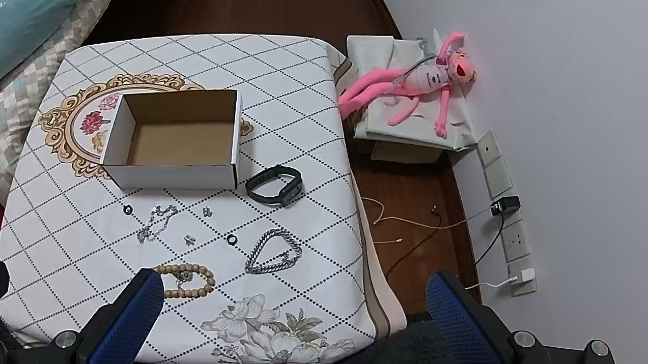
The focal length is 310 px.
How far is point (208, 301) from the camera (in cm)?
36.1
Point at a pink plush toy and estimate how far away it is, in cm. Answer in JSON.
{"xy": [428, 76], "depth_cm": 83.6}
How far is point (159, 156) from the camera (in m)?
0.437
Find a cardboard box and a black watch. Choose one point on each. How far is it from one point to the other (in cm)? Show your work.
Cardboard box: at (176, 140), depth ≈ 45.2 cm
Black watch: at (292, 188), depth ≈ 40.9 cm
Offset in the image plane ≈ 19.1 cm
Depth offset = 45.2 - 40.9 = 4.3 cm
Straight-line distance = √(offset in the image plane² + depth offset²) = √(19.1² + 4.3²) = 19.6 cm
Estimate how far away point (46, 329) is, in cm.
30.0
